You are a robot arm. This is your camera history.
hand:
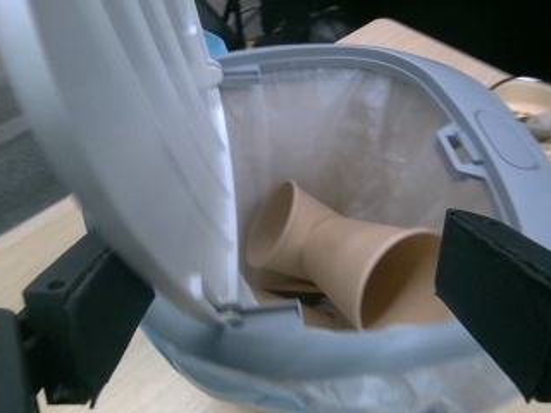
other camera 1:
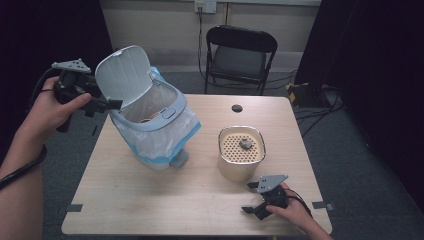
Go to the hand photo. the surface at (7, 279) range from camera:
39.1 cm
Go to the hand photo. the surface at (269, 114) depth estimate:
26.2 cm
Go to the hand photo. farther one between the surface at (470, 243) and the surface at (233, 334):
The surface at (233, 334)
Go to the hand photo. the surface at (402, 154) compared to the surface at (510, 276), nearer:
The surface at (510, 276)
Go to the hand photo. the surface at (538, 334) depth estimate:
6.8 cm
